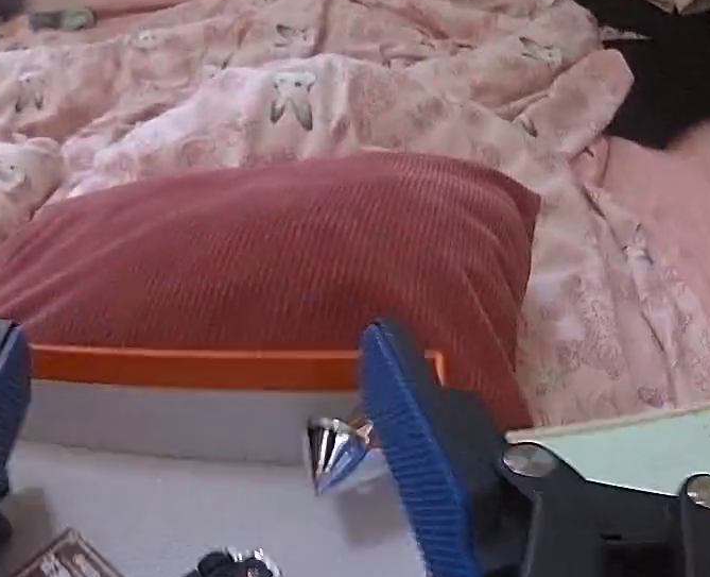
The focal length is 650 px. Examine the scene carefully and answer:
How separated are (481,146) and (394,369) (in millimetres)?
520

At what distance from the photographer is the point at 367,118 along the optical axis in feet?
1.904

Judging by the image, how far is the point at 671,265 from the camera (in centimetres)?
54.4

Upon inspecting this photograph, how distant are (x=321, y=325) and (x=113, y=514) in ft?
0.370

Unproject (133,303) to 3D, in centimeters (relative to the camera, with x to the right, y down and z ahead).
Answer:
(-9.7, 0.8, 27.8)

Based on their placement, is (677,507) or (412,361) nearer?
(677,507)

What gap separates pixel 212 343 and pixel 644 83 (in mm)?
704

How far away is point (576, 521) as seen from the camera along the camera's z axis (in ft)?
0.247

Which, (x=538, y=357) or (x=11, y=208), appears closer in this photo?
(x=538, y=357)

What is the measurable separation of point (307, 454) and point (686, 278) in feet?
1.414

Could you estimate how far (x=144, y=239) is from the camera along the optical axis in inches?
11.99

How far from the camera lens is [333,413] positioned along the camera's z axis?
22.5 cm

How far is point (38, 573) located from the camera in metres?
0.193

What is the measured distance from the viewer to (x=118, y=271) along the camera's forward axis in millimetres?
292

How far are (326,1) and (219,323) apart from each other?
0.788 meters

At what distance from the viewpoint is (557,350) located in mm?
474

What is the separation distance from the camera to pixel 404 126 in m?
0.591

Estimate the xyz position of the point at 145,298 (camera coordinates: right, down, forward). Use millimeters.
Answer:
(-91, 5, 278)

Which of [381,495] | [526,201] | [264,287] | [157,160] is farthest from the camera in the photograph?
[157,160]

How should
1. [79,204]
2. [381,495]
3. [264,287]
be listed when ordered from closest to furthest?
[381,495]
[264,287]
[79,204]

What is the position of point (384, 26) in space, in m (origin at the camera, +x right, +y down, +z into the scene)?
(0.052, -0.365, 0.877)

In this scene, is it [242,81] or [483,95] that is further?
[483,95]

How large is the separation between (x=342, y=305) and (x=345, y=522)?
0.292 feet
